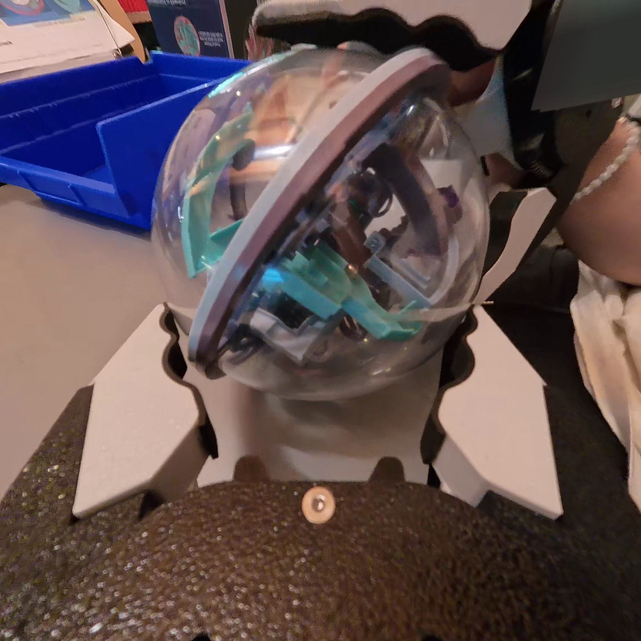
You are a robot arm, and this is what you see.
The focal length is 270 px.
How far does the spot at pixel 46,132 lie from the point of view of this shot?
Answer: 13.2 in
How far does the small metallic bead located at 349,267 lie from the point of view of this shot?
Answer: 3.4 in
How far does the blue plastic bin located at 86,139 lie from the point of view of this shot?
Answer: 14.6 in
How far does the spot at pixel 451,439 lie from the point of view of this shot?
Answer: 2.6 in
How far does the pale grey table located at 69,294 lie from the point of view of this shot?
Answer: 9.4 in
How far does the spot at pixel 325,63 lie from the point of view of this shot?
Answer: 3.4 in
